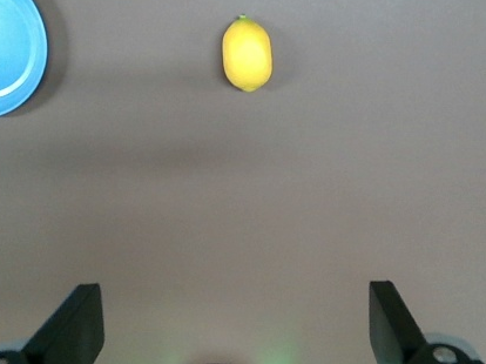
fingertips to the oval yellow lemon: 39.1 cm.
